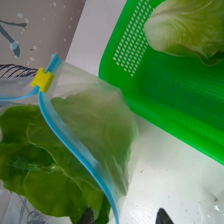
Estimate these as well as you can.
> L/R offset to the yellow slider near column 43, row 79 from the tips in inches?
Left: 2.2 inches
> How far should the fingers shift up or down, in the wrist frame, to be in line with the yellow slider near column 43, row 79 in inches?
Up: 2.7 inches
